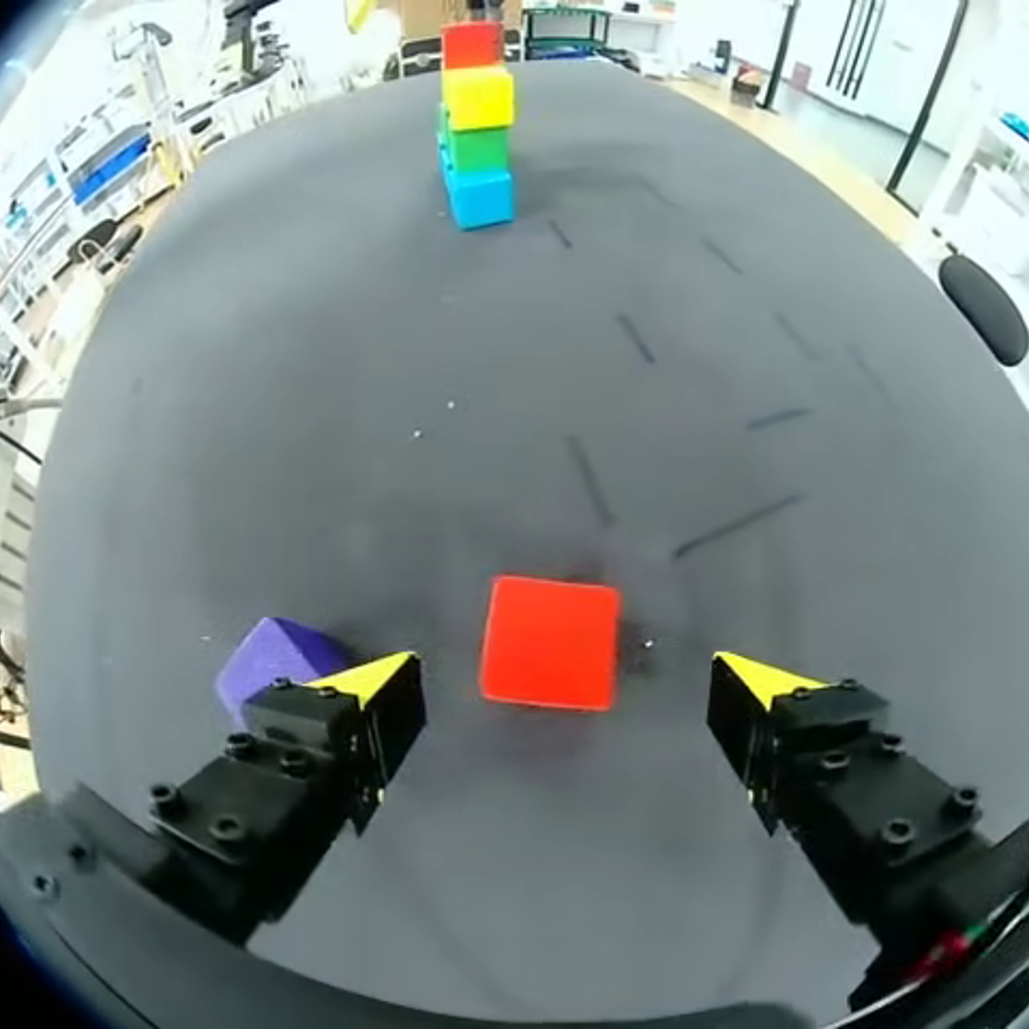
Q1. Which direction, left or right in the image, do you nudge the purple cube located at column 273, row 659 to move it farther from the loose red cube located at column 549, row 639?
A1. Left

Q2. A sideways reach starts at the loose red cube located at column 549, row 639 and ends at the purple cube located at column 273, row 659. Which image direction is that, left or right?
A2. Left

